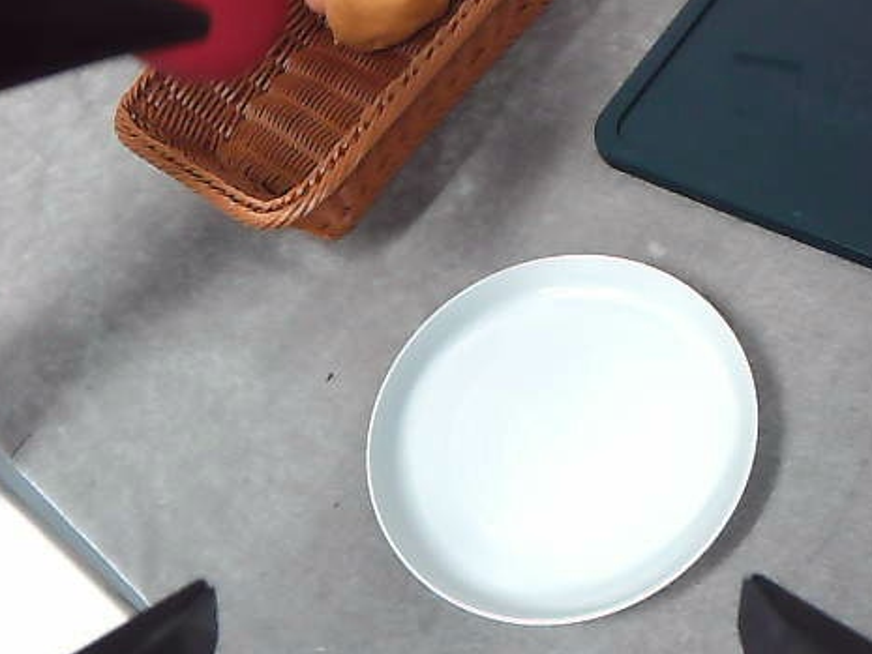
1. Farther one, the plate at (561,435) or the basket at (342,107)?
The basket.
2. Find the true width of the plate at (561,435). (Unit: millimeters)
Approximately 185 millimeters.
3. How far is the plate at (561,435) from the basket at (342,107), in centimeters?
Approximately 28 centimeters.
